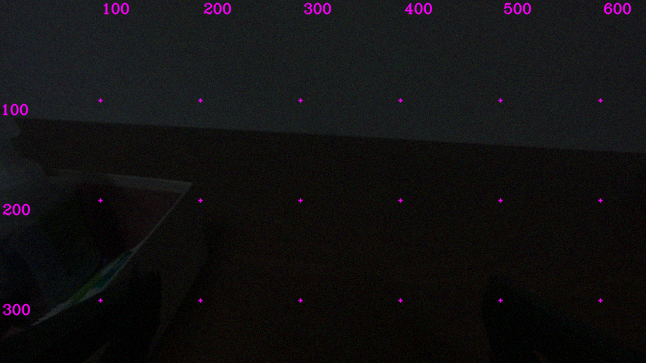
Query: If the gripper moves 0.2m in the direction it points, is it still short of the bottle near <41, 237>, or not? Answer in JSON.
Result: {"result": false}
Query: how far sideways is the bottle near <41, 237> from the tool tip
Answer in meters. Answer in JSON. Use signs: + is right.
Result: {"right_m": -0.21}
